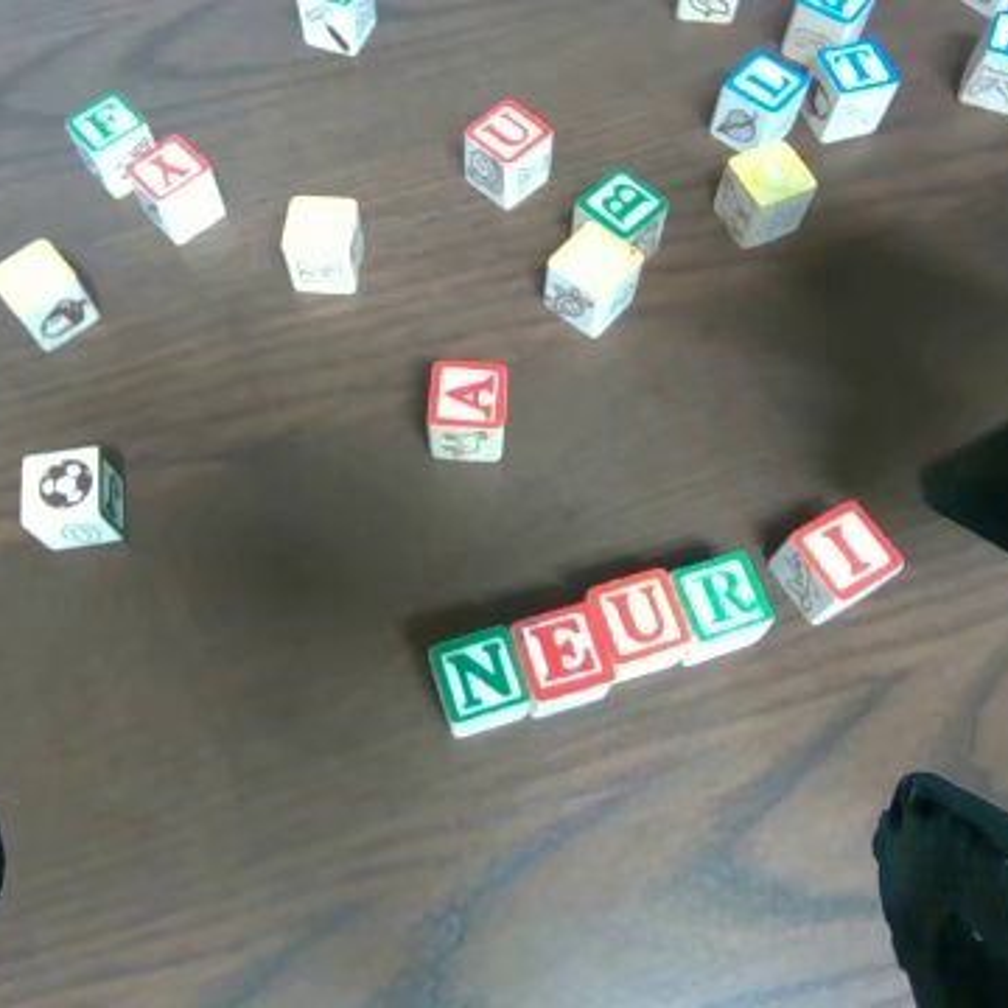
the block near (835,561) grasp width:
0.039 metres
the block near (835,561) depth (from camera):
0.324 metres
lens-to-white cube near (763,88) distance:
0.415 metres
